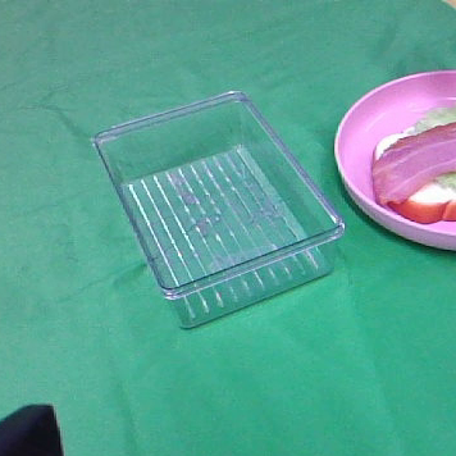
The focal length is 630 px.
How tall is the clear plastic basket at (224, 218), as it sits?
Around 1.9 in

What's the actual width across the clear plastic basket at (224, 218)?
Around 5.5 in

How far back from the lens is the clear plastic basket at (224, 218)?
Around 20.1 in

